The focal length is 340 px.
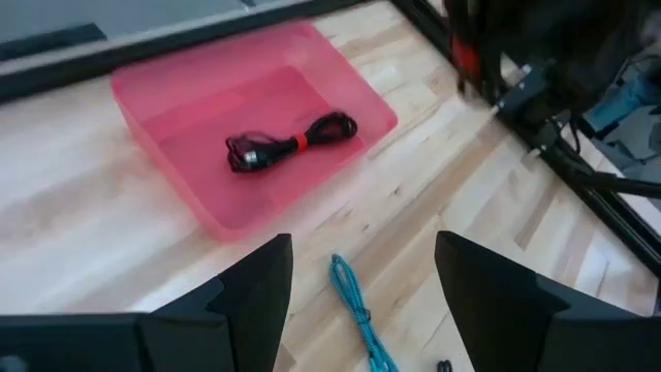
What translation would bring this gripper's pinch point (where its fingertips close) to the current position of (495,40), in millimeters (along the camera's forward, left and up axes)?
(86, -85, 106)

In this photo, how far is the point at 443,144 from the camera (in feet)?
1.728

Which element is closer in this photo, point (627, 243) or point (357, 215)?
point (357, 215)

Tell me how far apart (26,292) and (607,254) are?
768 millimetres

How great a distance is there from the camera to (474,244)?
0.094 meters

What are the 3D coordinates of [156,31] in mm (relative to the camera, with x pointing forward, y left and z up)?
(398, 213, 189)

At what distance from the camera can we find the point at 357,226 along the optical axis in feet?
1.306

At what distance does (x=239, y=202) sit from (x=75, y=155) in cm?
15.6

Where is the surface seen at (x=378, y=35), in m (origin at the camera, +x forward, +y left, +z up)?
(0.591, -0.079, 0.272)

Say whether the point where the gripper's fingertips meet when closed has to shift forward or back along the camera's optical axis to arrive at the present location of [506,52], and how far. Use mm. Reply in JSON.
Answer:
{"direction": "forward", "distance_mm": 89}

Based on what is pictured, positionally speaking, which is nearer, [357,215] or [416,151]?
[357,215]

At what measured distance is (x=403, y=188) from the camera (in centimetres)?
45.3

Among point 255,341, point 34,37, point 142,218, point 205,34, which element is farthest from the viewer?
point 205,34

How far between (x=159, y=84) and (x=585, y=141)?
79.3 centimetres

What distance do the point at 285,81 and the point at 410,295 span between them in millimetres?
319

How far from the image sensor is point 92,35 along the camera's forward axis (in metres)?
0.365

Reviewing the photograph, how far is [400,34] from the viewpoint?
0.619 metres

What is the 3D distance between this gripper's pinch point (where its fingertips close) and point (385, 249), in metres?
0.299

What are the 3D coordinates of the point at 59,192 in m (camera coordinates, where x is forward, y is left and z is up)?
(0.295, 0.245, -0.003)

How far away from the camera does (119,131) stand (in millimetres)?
340

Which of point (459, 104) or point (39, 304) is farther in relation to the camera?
point (459, 104)

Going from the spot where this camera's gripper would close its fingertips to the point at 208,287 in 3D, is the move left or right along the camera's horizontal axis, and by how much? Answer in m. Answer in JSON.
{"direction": "left", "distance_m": 0.036}

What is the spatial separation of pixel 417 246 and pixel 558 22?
28.4 cm

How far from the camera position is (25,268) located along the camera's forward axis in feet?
0.861

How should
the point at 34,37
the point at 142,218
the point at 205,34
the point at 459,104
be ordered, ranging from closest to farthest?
1. the point at 142,218
2. the point at 34,37
3. the point at 205,34
4. the point at 459,104

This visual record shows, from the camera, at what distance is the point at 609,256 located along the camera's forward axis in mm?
563

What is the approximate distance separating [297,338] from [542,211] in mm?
456
